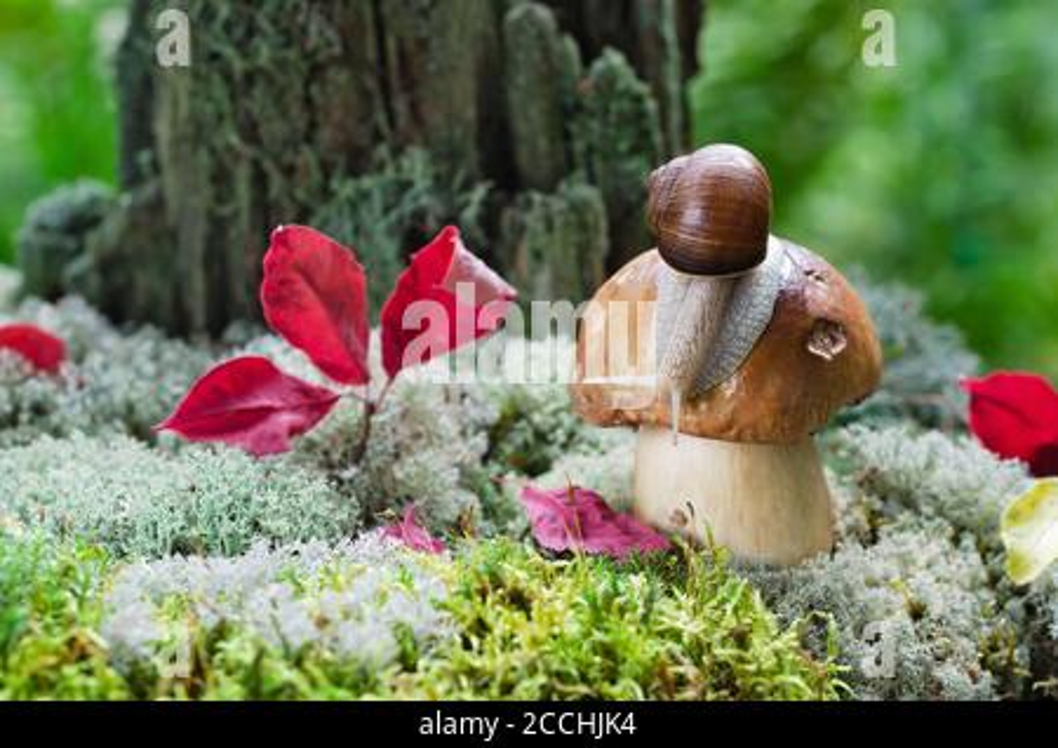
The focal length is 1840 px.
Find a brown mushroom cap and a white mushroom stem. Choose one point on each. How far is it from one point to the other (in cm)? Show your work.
Brown mushroom cap: pixel (762, 386), depth ≈ 49.7 cm
White mushroom stem: pixel (734, 495), depth ≈ 52.1 cm
Gap in the image plane ≈ 3.1 cm
Depth gap = 52.1 - 49.7 = 2.4 cm
Straight-line distance = √(gap in the image plane² + depth gap²) = √(3.1² + 2.4²) = 3.9 cm
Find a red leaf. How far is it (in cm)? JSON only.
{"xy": [250, 408], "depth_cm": 53.6}
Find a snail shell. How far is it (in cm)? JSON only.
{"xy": [711, 212], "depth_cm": 48.2}
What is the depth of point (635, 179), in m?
0.69
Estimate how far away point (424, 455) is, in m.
0.56
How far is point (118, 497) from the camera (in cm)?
52.2
